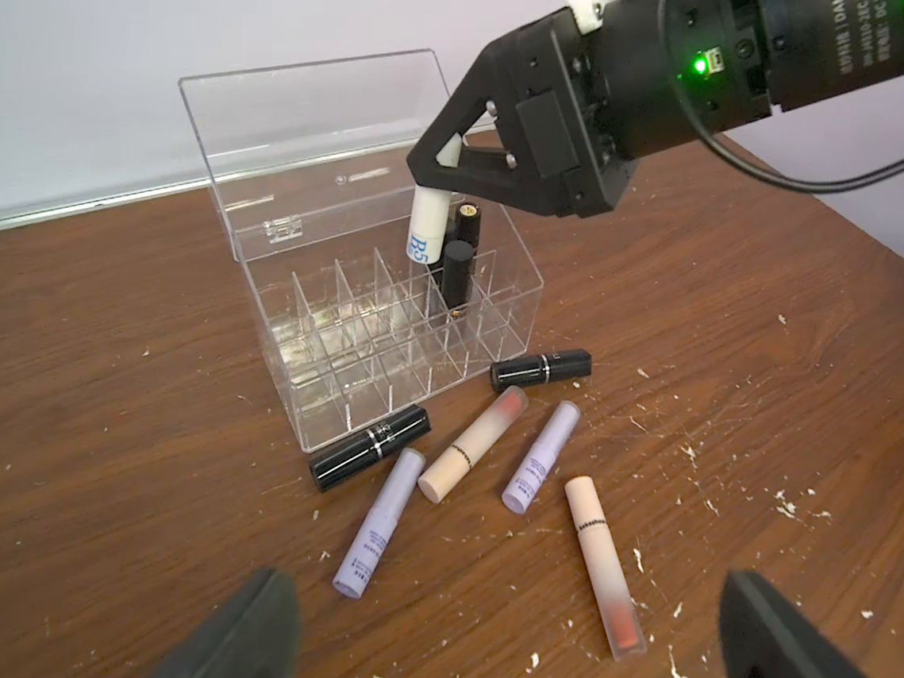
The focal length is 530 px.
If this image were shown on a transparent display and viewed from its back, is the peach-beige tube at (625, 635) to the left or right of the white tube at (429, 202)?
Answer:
left
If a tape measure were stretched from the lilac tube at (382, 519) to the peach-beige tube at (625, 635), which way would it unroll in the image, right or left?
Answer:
right
